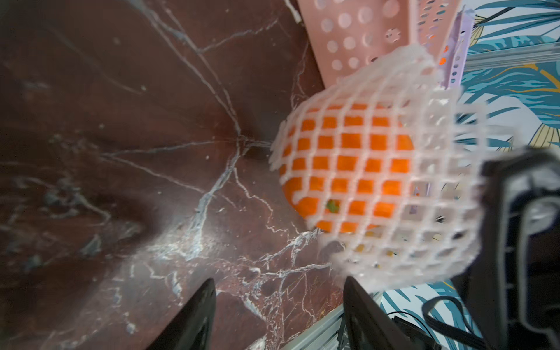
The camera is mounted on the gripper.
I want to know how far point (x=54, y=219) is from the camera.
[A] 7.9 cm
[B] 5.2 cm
[A] 7.9 cm
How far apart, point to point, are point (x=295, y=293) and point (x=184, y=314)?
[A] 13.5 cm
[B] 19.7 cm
[B] 19.7 cm
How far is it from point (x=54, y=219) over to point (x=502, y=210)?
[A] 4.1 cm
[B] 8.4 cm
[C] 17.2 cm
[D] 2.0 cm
[C] 17.2 cm
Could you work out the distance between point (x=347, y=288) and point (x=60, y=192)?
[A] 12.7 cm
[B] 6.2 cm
[A] 12.7 cm
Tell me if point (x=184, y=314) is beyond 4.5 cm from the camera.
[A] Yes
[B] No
[A] Yes
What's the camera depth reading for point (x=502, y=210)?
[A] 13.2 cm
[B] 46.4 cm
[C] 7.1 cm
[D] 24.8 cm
[C] 7.1 cm
